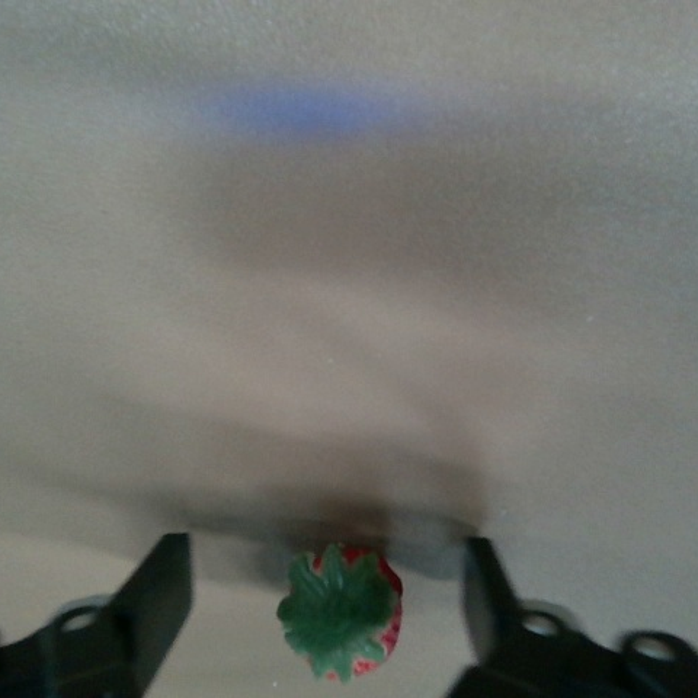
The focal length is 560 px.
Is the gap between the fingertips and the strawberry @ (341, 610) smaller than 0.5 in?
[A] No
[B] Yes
[A] No
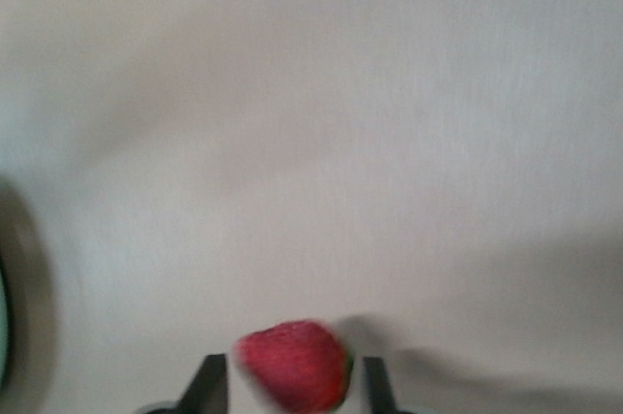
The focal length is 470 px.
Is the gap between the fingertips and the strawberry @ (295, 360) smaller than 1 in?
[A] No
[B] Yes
[B] Yes
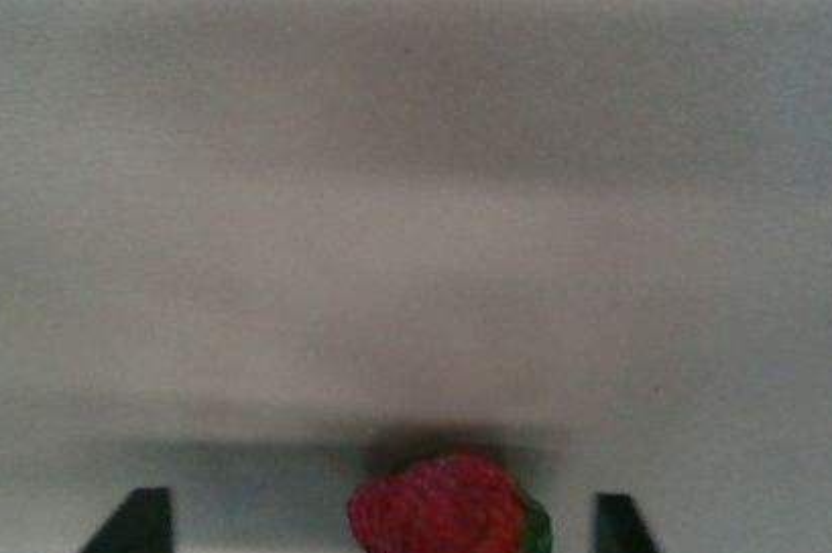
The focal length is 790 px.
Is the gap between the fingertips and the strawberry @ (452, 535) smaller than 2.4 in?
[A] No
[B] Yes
[B] Yes
